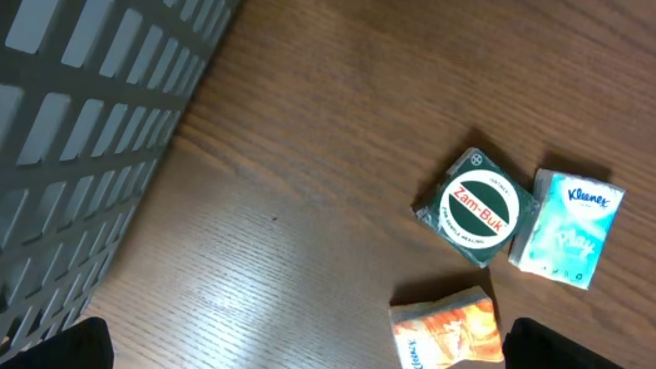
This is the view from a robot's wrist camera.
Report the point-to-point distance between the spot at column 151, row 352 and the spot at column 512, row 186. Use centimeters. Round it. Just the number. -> 31
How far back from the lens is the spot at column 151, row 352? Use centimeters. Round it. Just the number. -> 33
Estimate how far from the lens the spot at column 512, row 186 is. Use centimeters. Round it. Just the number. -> 29
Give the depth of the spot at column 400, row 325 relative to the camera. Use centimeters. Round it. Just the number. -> 30
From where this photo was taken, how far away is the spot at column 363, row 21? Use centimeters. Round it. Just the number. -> 31
